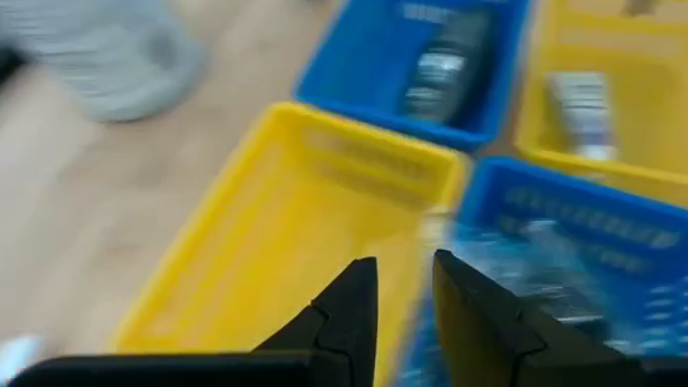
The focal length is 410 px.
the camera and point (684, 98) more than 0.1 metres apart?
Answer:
yes
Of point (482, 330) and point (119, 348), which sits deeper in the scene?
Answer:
point (119, 348)
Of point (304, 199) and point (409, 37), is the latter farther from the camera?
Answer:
yes
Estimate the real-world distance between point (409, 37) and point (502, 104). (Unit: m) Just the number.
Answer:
0.14
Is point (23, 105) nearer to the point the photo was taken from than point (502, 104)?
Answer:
no
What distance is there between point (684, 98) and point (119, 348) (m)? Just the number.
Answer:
0.35
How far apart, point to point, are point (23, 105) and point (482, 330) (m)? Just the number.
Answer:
0.41
